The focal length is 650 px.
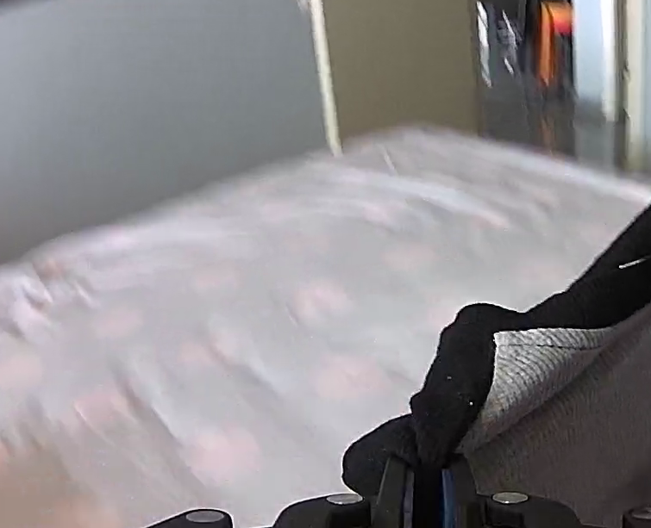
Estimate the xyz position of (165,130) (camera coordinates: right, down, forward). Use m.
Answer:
(-0.476, -0.394, 1.834)

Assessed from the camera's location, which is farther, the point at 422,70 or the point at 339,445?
the point at 422,70

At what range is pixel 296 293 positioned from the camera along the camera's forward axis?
0.797 meters

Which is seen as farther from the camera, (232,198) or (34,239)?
(34,239)

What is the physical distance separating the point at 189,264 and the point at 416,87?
146.4cm

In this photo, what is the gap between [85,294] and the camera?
2.962ft

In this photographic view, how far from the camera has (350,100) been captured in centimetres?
200.4

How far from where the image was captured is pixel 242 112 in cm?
192.7

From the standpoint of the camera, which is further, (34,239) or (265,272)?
(34,239)

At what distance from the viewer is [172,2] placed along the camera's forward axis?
68.69 inches

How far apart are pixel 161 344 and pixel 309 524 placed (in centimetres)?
67.6

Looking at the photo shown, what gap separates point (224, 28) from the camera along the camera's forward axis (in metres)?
1.831

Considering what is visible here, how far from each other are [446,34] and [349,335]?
180.0 cm

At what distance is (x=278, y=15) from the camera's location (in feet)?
6.192

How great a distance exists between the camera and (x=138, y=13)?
1.708m

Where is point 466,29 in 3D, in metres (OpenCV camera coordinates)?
(0.499, -0.887, 2.259)

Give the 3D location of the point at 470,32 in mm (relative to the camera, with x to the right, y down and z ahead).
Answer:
(521, -887, 2283)

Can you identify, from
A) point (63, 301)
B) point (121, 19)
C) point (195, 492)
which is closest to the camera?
point (195, 492)

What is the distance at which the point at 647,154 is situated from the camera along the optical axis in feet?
6.112

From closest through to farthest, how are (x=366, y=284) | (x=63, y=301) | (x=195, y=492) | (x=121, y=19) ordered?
(x=195, y=492) < (x=366, y=284) < (x=63, y=301) < (x=121, y=19)

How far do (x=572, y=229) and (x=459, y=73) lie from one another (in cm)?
159.2

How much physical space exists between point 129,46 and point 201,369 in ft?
4.445

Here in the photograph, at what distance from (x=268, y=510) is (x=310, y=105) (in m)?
1.686
